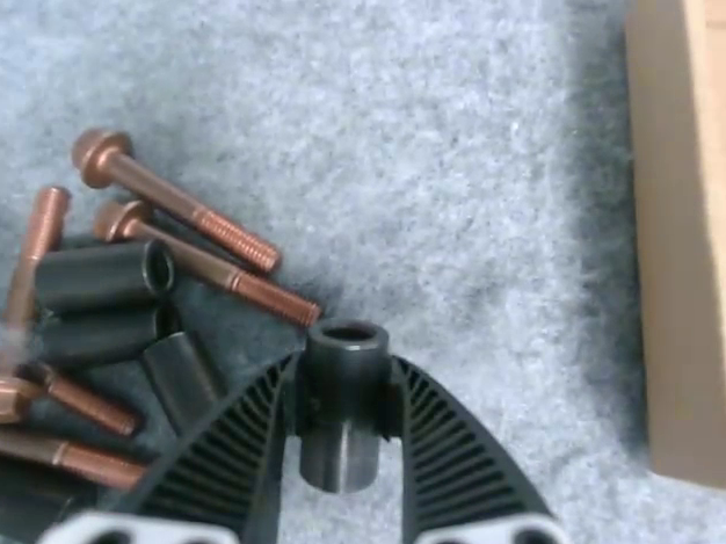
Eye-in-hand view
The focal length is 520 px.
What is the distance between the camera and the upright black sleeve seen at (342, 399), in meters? 0.115 m.
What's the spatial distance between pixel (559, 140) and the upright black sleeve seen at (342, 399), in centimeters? 11.3 cm.
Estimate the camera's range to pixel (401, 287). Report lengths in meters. 0.159 m.
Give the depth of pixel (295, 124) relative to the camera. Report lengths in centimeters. 17.6 cm.
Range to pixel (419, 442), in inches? 3.8 in.
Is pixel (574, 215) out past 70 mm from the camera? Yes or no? Yes.
